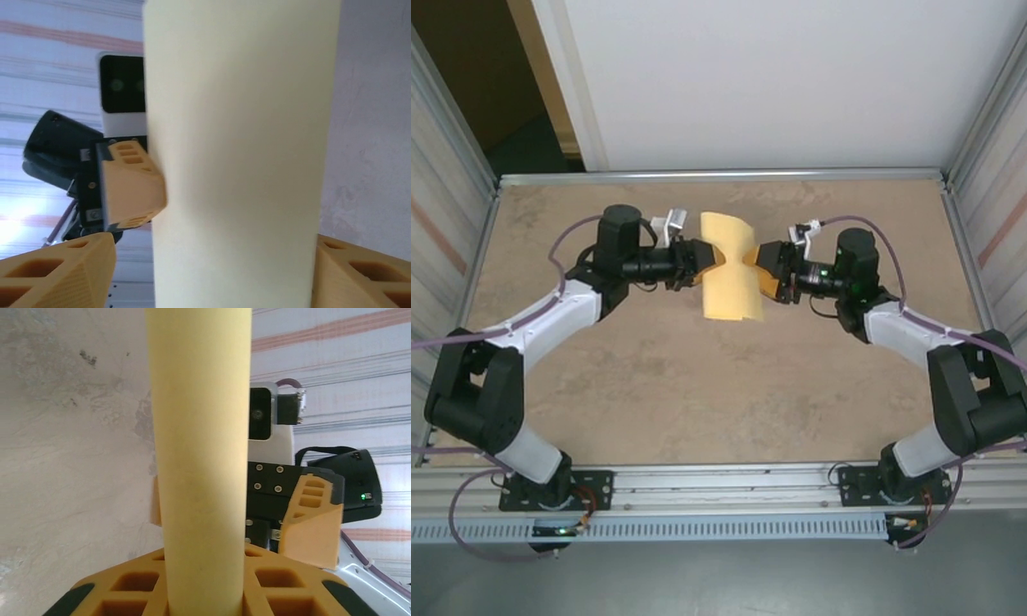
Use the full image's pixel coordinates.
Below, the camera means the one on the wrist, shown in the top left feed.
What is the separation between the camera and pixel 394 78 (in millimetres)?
269

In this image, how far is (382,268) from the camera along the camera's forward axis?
70 millimetres

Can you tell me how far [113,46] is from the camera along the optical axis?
2.181ft

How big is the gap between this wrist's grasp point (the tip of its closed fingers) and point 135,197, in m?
0.05

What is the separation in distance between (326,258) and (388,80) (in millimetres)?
285

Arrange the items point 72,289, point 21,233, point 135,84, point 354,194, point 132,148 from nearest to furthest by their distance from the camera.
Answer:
point 72,289 → point 132,148 → point 135,84 → point 354,194 → point 21,233

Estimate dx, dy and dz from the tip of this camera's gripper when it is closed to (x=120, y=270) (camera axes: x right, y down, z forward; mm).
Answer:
(-253, 323, 666)

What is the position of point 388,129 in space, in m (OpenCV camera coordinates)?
(0.199, -0.025, 0.270)

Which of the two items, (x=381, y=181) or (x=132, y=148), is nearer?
(x=132, y=148)

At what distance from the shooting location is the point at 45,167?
0.774ft

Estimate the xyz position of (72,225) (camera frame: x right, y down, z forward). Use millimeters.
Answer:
(-152, 84, 289)

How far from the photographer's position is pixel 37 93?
2.164 feet

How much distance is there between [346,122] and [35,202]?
80.1 centimetres

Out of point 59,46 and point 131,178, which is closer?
point 131,178

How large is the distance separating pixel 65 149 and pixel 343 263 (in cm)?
23.6

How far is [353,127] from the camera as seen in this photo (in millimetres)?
319

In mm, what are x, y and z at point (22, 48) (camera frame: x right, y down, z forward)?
(-460, -263, 634)

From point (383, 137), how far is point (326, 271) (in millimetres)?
264

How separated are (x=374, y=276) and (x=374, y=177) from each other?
25.5 cm

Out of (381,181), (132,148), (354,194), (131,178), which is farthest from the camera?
(354,194)

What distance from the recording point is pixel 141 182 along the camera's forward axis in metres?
0.12

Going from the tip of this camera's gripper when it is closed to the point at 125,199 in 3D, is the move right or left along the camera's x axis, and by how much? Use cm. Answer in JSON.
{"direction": "left", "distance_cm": 4.0}

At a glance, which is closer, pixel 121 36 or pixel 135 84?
pixel 135 84

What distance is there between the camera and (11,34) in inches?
24.59

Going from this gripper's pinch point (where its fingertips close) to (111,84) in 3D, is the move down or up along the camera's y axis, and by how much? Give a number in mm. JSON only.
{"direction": "up", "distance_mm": 81}

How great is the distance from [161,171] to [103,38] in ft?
2.16

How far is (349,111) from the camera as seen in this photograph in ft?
1.08
